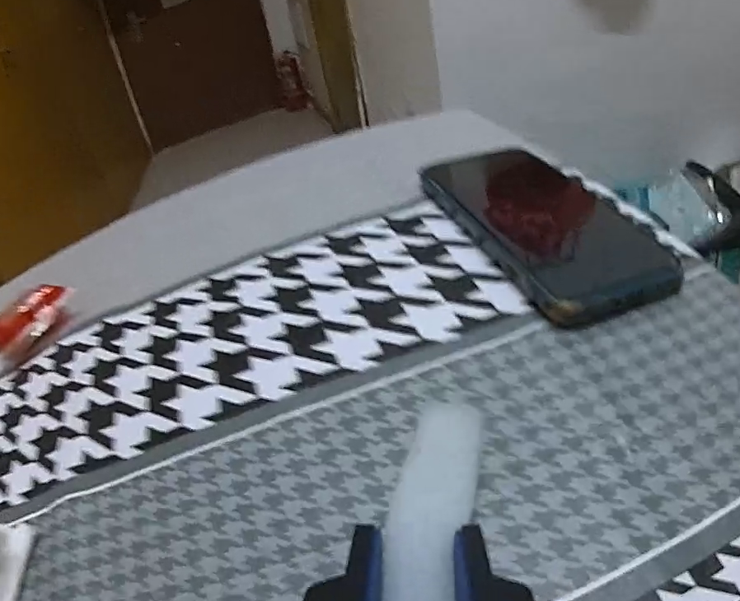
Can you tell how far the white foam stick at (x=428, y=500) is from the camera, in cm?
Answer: approximately 12.6cm
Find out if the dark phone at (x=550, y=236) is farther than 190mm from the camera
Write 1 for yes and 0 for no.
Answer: 1
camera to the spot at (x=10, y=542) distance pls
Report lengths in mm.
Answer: approximately 161mm
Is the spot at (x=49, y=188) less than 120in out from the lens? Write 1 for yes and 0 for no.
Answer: 1
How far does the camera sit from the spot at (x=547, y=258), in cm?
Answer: approximately 22.1cm
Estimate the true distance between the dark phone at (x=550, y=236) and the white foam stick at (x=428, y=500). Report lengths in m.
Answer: approximately 0.156m
